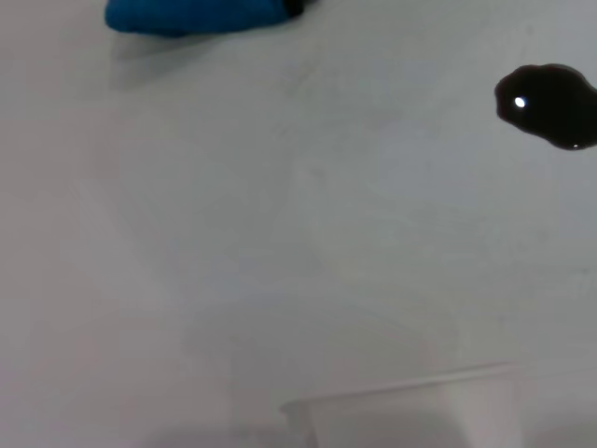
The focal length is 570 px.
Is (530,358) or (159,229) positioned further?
(159,229)

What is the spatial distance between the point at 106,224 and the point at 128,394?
3.43 inches

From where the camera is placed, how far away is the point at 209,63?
0.31 m

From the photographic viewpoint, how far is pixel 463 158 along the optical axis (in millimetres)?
265

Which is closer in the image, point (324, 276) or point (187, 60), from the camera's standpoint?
point (324, 276)

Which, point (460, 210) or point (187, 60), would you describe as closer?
point (460, 210)

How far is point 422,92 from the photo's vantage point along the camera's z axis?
281 millimetres

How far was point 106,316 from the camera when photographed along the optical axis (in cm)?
27.3

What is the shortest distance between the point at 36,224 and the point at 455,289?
0.21 metres

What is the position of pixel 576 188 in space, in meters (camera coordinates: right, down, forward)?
(0.123, -0.017, 0.250)

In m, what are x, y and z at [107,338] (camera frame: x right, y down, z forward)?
(-0.087, 0.053, 0.268)

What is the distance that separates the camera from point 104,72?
0.33 meters

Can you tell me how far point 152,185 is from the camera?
0.29 metres

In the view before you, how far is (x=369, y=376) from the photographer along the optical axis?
0.24 meters

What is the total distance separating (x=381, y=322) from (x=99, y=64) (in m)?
0.22

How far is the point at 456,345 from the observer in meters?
0.23

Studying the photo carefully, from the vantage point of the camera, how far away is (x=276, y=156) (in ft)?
0.94

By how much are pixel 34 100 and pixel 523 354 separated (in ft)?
0.94

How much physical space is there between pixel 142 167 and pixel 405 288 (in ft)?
0.49

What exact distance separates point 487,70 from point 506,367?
14.1 centimetres

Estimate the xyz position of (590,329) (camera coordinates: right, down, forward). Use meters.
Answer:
(0.119, 0.041, 0.230)
